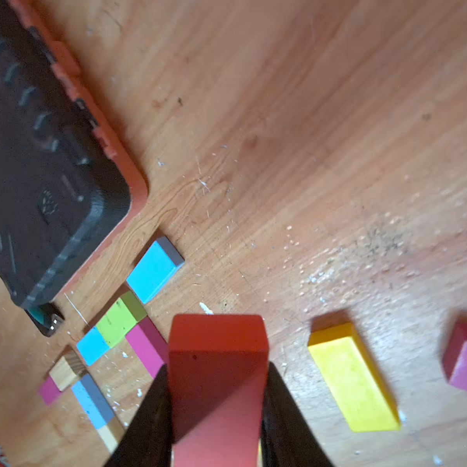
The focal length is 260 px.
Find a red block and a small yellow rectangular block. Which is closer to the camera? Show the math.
Red block: pixel (217, 367), depth ≈ 7.4 cm
Small yellow rectangular block: pixel (365, 401), depth ≈ 16.8 cm
Comparison: 7.4 < 16.8
Answer: red block
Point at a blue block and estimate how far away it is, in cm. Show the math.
Location: (160, 263)
Endpoints: (141, 259), (167, 281)
Size in pixels = sqrt((167 - 141)^2 + (281 - 259)^2) = 34 px
Physical size ≈ 3.0 cm
Depth = focal length * physical size / size in pixels = 260 * 3.0 / 34 = 22.9 cm
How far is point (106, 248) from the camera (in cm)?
26.3
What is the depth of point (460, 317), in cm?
14.5
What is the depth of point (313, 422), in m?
0.205
